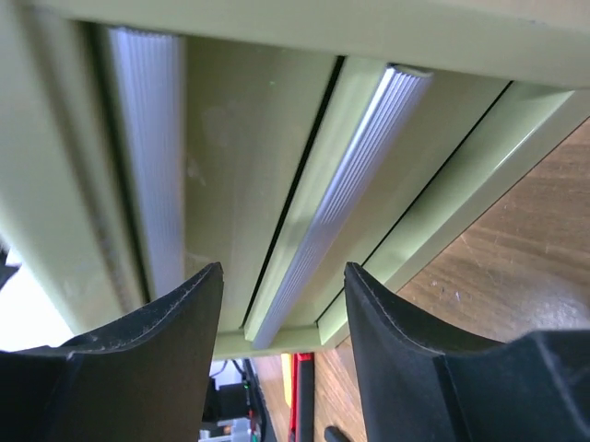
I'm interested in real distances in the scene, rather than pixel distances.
(1) Between the spot at (442,273) and the spot at (499,202), what's the distance? Roughly is fine.
Solution: ~5 cm
(2) Depth to the spot at (345,384), please. Roughly is fine.
Solution: Somewhere near 29 cm.
(3) Let me know the depth of the spot at (192,176). Roughly is fine.
Solution: It's about 12 cm away.
(4) Guess how far the spot at (49,208) is from the lens. Roughly is fine.
Solution: I'd say 10 cm.
(5) How far away from the viewer does the spot at (499,202) sit? Roughly is fine.
Solution: It's roughly 15 cm from the lens.
